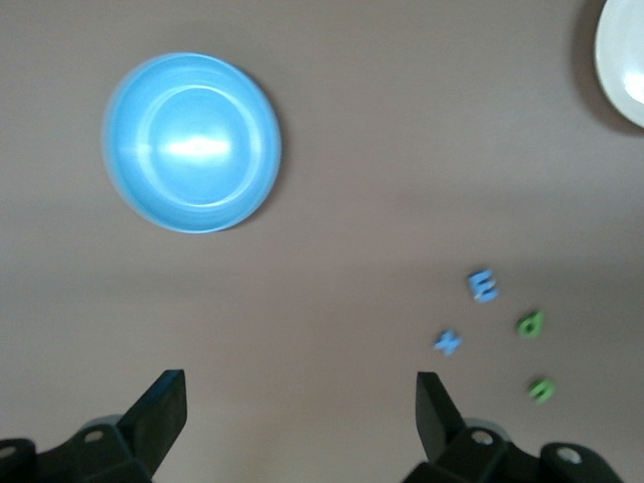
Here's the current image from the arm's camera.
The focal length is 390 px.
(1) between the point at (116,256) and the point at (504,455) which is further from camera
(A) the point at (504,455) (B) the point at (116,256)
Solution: (B) the point at (116,256)
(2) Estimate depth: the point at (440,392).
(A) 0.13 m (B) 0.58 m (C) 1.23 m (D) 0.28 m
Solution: (A) 0.13 m
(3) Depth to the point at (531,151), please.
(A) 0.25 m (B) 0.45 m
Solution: (B) 0.45 m
